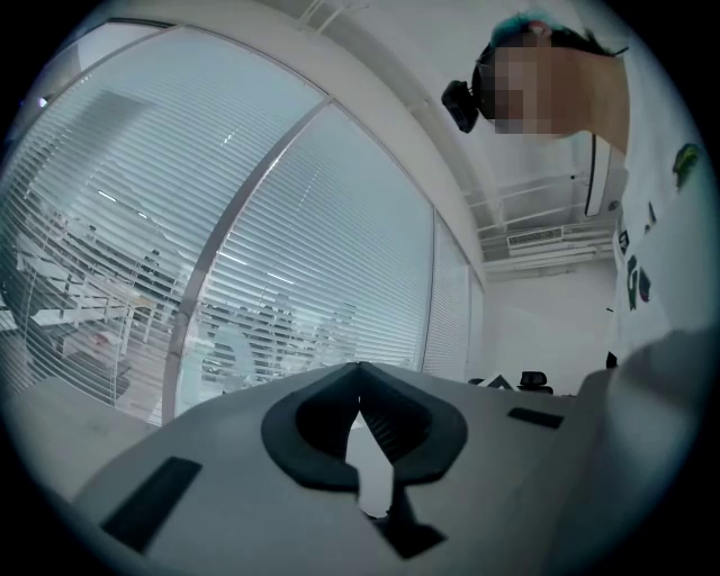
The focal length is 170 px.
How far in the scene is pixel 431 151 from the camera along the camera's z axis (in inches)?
65.33

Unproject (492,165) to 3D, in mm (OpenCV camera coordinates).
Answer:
(1819, -1688, 1682)

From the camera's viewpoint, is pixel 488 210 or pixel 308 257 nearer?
pixel 308 257

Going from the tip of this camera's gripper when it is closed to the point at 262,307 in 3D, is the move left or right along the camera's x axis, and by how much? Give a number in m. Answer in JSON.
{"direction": "left", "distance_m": 0.292}

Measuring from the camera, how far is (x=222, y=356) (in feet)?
1.169

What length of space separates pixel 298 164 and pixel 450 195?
6.513 feet

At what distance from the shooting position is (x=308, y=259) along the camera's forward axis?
57.1cm

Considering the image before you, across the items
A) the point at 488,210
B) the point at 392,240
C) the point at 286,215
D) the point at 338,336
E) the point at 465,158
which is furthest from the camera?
the point at 488,210

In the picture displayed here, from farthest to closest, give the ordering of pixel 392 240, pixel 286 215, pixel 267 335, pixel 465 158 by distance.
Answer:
pixel 465 158 > pixel 392 240 > pixel 286 215 > pixel 267 335

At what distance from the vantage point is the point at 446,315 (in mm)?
1276

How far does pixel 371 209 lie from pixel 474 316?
2001mm

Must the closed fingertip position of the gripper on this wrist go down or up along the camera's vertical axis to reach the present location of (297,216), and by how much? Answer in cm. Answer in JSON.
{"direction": "up", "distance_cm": 30.6}

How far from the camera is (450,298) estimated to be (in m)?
1.384

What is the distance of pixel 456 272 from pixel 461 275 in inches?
8.17

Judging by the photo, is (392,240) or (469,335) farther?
(469,335)

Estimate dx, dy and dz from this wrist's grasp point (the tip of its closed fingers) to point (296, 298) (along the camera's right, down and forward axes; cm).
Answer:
(-21.5, -1.9, 42.0)

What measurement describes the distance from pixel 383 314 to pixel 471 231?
2.558 metres

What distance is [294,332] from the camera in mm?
511

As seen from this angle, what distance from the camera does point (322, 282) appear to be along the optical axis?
59.9 centimetres

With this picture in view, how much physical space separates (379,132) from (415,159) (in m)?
0.490

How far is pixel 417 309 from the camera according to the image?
0.998m

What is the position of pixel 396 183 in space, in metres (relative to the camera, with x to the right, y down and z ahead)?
(0.239, -0.686, 1.001)

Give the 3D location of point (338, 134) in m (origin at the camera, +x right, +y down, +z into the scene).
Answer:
(-0.116, -0.809, 0.708)

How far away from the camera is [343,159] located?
719mm

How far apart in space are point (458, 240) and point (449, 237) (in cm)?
27.0

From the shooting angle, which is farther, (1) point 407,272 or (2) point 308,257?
(1) point 407,272

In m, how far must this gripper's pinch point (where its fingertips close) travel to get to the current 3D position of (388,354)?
0.749
